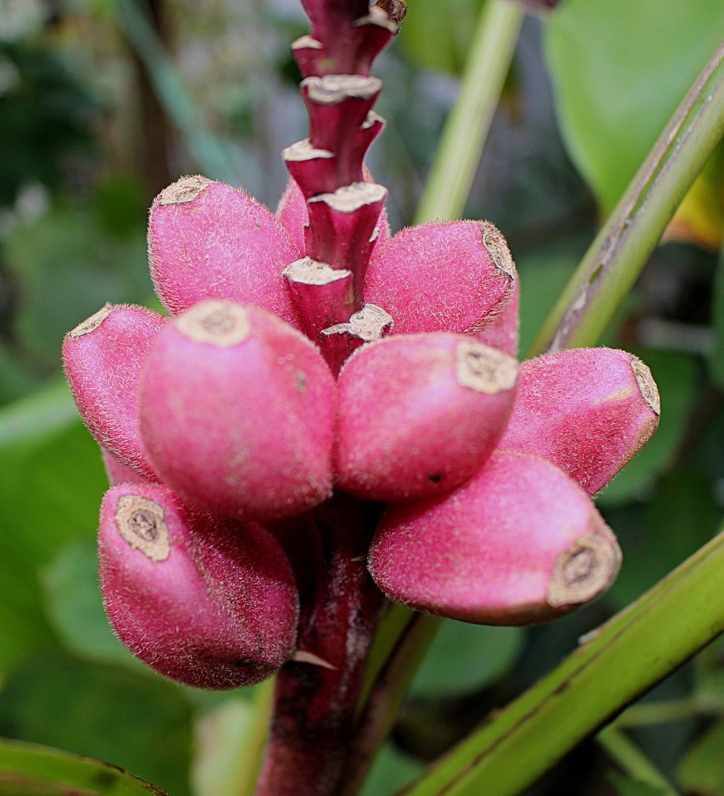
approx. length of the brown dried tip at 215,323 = 15mm
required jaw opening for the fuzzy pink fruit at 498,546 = 35mm
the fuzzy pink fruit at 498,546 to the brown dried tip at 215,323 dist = 75mm
